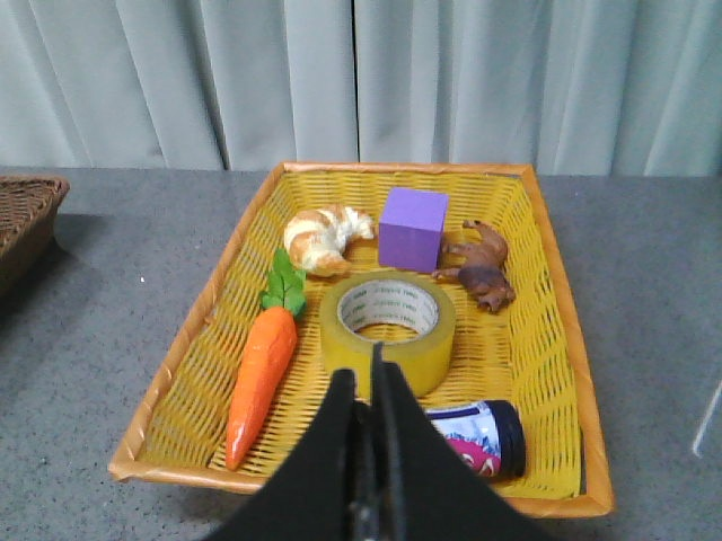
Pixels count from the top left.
**Question:** I want to know how far the spot at 271,371 is from the camera.
**Answer:** 0.432 m

**Question:** Am I right that the spot at 344,283 is closer to the camera than the spot at 558,71, or not? (Y/N)
**Answer:** Y

**Question:** Give me the range from the camera to the spot at 187,293.
**Answer:** 0.570 m

**Question:** Can you tell if the spot at 546,395 is closer to the camera than the spot at 651,185? (Y/N)
**Answer:** Y

**Question:** For this image, is the spot at 714,134 less than 0.3 m away from the camera? (Y/N)
**Answer:** N

